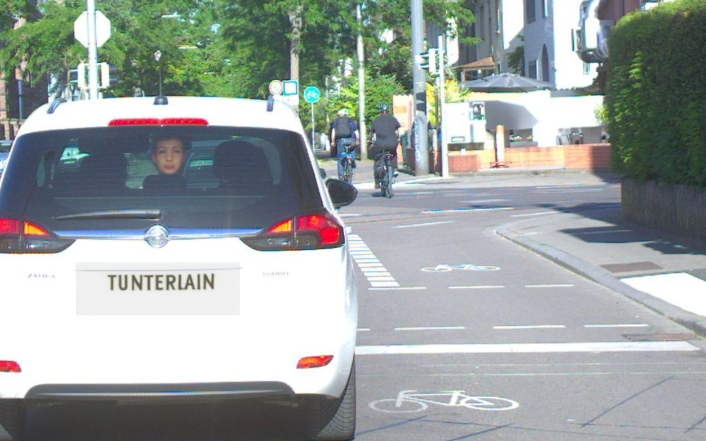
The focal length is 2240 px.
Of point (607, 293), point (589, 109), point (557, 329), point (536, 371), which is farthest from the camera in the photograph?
point (589, 109)

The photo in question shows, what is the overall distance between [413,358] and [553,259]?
9.66 metres

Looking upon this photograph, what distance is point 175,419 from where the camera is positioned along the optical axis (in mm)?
11346

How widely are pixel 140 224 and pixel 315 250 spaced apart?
759 millimetres

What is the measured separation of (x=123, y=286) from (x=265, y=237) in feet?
2.13

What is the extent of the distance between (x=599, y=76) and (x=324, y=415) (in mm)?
69930

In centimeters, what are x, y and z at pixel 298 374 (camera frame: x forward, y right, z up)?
(960, -23, -65)

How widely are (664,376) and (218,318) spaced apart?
457cm

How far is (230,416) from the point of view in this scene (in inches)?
417

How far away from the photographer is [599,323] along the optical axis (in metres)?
16.8

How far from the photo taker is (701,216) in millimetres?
24769

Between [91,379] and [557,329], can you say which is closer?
[91,379]

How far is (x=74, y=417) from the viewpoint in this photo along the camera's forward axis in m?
11.0

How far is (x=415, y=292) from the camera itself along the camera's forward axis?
775 inches

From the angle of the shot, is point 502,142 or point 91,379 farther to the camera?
point 502,142

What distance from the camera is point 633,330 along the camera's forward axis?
53.1 feet

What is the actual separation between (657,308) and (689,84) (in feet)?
23.5

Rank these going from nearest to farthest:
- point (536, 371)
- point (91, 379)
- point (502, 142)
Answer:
1. point (91, 379)
2. point (536, 371)
3. point (502, 142)

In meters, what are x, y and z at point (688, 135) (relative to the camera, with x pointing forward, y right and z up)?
(24.61, 3.66, 0.92)

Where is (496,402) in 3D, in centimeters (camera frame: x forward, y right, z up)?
(1226, 78, -98)

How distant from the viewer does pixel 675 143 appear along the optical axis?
1002 inches

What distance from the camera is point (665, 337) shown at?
51.4 feet

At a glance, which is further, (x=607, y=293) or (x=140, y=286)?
(x=607, y=293)
